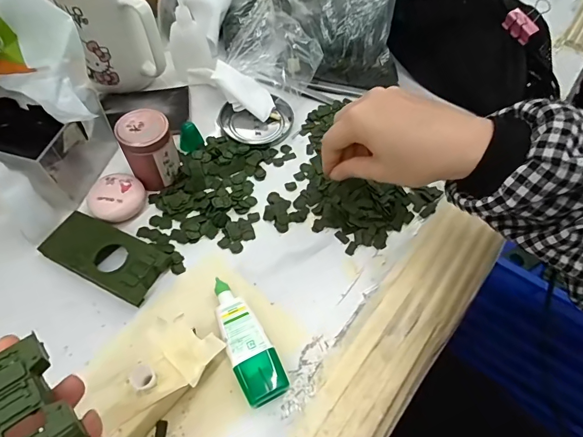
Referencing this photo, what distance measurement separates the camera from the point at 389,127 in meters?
0.269

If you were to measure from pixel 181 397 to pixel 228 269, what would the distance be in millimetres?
104

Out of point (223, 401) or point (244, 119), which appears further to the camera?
point (244, 119)

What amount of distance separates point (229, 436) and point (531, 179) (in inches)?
10.15

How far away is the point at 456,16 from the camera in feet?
1.346

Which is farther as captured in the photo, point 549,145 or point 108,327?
point 108,327

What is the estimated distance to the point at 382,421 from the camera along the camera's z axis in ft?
0.894

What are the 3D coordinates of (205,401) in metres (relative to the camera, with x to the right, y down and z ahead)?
(-0.062, 0.131, 0.274)

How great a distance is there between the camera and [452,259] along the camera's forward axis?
337 millimetres

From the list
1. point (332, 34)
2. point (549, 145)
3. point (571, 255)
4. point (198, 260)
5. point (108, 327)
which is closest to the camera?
point (549, 145)

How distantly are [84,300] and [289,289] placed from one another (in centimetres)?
16.6

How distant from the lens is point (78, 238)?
0.323m

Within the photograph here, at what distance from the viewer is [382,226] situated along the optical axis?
13.85 inches

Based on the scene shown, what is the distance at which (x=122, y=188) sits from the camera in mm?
340

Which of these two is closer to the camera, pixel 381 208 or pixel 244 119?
pixel 381 208

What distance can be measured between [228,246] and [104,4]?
25.7 cm

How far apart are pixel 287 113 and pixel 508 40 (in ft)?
0.778

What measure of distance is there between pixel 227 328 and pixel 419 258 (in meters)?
0.174

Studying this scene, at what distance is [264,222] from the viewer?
1.165 feet

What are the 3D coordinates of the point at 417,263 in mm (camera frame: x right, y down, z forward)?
(108, 39, 331)

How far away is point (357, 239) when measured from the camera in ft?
1.138

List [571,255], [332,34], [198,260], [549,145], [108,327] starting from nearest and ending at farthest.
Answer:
[549,145]
[571,255]
[108,327]
[198,260]
[332,34]

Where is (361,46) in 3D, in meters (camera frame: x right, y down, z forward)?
(0.077, -0.190, 0.423)
